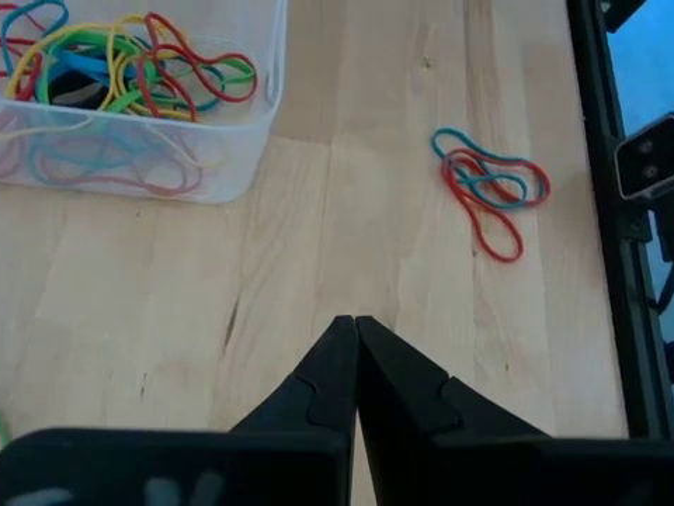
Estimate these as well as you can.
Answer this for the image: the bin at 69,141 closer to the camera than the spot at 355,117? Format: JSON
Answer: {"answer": true}
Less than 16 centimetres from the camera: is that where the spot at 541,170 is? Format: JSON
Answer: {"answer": false}
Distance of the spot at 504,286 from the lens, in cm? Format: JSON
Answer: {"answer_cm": 28.3}
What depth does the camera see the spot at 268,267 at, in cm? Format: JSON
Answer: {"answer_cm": 25.0}
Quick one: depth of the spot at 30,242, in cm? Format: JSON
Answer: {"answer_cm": 22.3}
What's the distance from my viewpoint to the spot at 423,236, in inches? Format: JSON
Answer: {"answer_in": 11.1}
